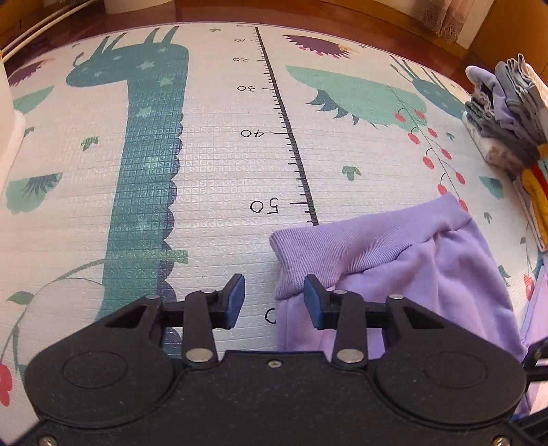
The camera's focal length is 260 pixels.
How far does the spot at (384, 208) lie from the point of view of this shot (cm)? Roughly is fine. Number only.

28

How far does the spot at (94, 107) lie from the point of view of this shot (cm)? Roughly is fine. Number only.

27

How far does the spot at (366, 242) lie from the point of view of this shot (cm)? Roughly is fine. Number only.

21

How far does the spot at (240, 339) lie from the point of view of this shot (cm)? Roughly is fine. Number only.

18

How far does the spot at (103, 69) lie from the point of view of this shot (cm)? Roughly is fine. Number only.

32

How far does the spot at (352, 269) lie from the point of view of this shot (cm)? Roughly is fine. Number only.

20

